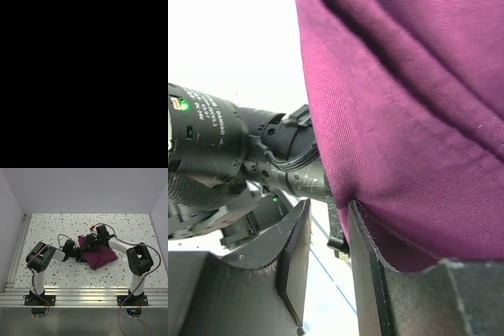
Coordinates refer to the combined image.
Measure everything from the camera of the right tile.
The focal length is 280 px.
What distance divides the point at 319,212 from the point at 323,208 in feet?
0.054

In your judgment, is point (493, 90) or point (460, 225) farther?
point (460, 225)

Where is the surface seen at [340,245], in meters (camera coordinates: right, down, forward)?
(0.003, 0.048, 0.171)

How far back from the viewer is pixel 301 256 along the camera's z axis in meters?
0.113

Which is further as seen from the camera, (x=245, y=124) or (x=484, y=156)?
(x=245, y=124)

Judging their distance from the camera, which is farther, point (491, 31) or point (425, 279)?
point (491, 31)

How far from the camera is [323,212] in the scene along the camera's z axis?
42.2cm

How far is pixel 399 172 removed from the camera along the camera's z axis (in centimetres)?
11.8

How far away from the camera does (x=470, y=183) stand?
106 millimetres

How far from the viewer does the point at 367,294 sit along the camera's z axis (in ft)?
0.266

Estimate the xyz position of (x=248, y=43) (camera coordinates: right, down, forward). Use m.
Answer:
(-0.140, -0.200, 0.440)

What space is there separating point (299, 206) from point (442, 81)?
0.081m

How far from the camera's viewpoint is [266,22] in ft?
1.211

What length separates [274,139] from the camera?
0.175 m

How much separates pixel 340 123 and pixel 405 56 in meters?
0.040

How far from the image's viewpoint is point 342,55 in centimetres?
11.2

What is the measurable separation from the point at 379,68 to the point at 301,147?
7.7 centimetres

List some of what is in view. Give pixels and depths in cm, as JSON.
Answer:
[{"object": "fabric", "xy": [438, 126], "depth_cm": 10.2}]
